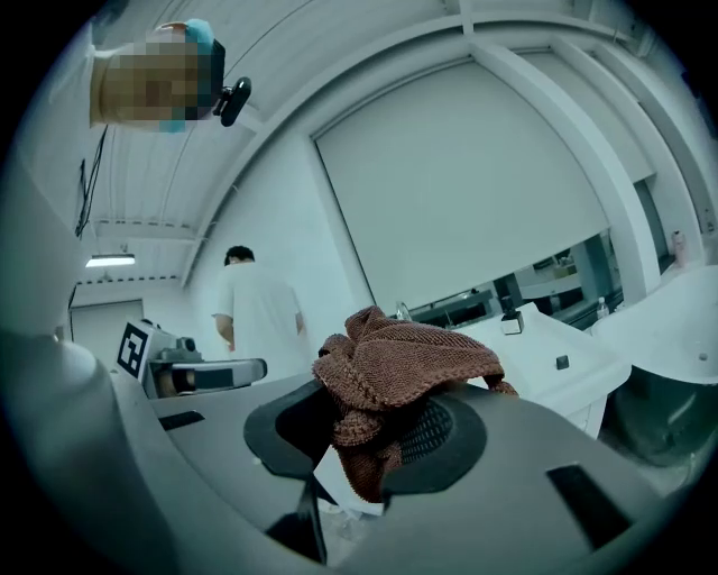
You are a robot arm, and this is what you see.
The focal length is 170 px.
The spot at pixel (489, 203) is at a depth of 69.8 cm.
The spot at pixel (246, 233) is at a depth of 135.0 cm.
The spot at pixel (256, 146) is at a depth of 109.1 cm.
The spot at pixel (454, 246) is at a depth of 79.4 cm.
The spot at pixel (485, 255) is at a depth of 72.9 cm.
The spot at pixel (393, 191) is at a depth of 92.8 cm.
